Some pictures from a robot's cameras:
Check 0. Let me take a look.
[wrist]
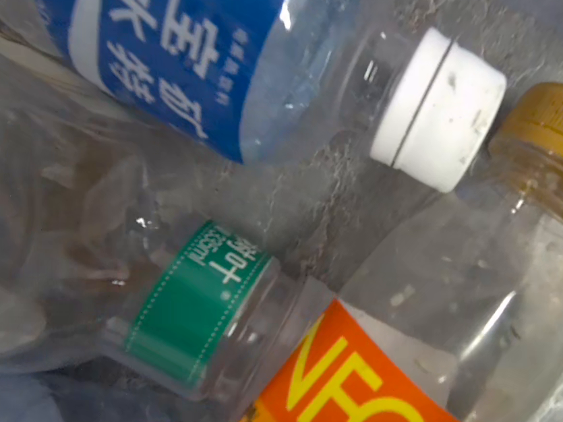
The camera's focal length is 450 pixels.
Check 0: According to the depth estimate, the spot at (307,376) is 8.6 centimeters from the camera.
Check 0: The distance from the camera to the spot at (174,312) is 11.9 centimeters.
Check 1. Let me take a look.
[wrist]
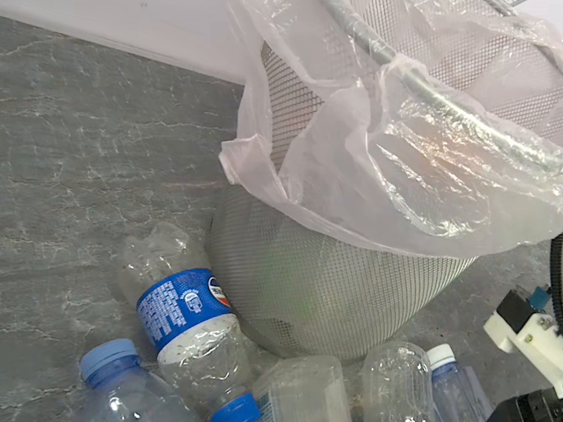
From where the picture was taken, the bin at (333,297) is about 34.5 centimeters away.
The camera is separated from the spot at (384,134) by 20.4 centimeters.
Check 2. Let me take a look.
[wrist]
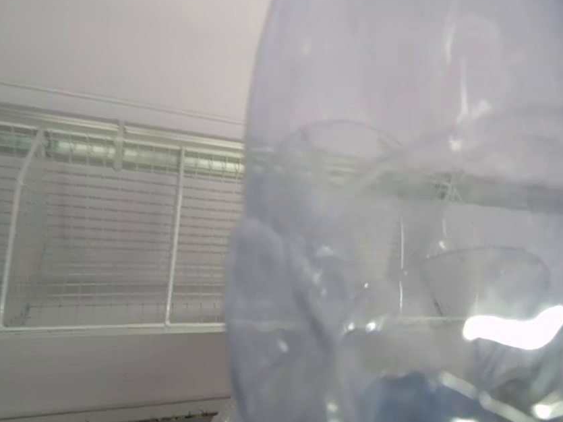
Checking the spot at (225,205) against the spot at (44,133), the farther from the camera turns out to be the spot at (225,205).
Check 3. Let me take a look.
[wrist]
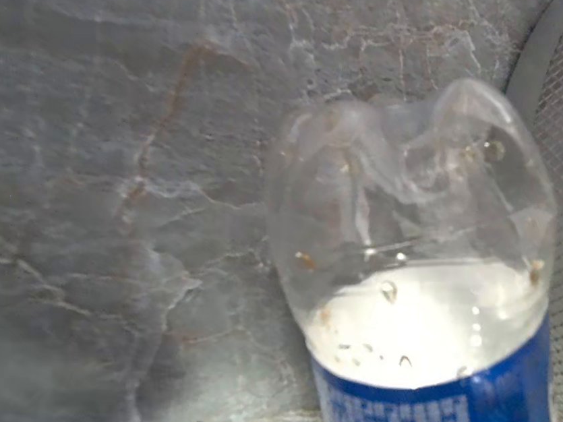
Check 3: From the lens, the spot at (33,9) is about 10.5 centimeters away.
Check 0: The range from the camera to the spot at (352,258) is 14.6 centimeters.
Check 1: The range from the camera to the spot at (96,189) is 46.9 centimeters.
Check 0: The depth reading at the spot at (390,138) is 9.6 centimeters.
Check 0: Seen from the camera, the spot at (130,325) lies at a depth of 12.5 centimeters.
